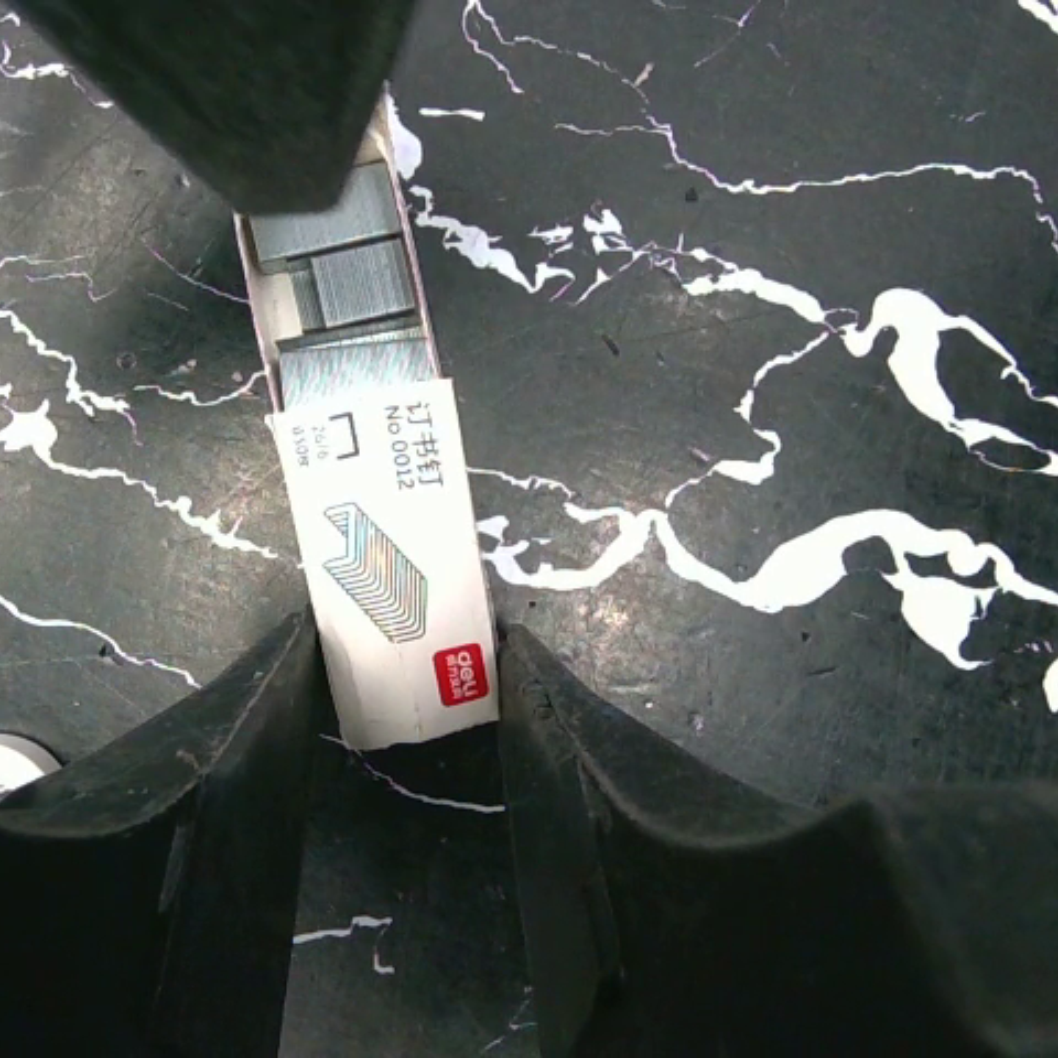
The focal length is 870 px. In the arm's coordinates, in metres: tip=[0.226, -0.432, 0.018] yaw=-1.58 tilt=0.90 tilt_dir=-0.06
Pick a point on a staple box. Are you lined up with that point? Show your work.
Staple box: pixel (391, 554)
Spot straight below the gripper: (405, 644)
Offset right in the image: about -0.003 m
Offset up in the image: about 0.016 m
Image right, in the arm's axes = (cos(yaw), sin(yaw)) = (cos(-1.58), sin(-1.58)) = (-0.009, -1.000)
Image up, in the arm's axes = (-sin(yaw), cos(yaw)) = (1.000, -0.009)
Move = offset right * image right + offset up * image up = -0.003 * (-0.009, -1.000) + 0.016 * (1.000, -0.009) = (0.016, 0.003) m
New position = tip + move = (0.226, -0.432) + (0.016, 0.003) = (0.242, -0.429) m
Distance to move = sqrt(0.016^2 + 0.003^2) = 0.016 m
Lined up (within 0.02 m)? 0.016 < 0.02, so yes
